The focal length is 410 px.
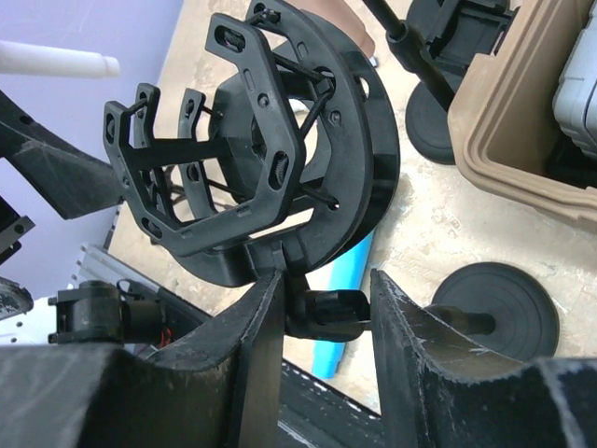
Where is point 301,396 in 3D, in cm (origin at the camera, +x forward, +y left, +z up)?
(45.9, -0.4, -19.6)

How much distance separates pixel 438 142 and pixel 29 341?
0.518 meters

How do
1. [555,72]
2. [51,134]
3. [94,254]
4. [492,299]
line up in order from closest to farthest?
[555,72] < [51,134] < [492,299] < [94,254]

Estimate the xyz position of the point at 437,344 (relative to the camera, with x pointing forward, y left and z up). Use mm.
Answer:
(84, -30, -26)

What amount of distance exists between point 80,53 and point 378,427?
0.552 meters

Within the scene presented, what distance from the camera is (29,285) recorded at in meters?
0.783

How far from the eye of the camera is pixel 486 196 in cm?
37.3

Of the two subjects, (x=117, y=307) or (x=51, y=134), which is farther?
(x=117, y=307)

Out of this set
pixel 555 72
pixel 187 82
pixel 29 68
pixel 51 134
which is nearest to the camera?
pixel 555 72

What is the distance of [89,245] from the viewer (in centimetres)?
82.7

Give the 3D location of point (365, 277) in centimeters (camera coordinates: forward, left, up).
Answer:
(43.7, -7.3, -5.8)

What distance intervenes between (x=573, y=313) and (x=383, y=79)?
31.6 cm

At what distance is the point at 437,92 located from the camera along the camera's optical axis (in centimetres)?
35.5

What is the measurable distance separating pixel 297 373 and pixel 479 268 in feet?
0.793

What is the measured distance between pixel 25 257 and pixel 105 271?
14.2 centimetres

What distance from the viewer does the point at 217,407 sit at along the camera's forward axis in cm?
7.2

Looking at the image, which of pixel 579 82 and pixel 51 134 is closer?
pixel 579 82

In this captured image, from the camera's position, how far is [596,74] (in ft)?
0.687

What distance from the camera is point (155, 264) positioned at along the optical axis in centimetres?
68.8

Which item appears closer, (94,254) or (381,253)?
(381,253)

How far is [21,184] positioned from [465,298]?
0.740 meters

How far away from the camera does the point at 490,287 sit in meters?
0.343

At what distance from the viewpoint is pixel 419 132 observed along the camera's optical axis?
415mm
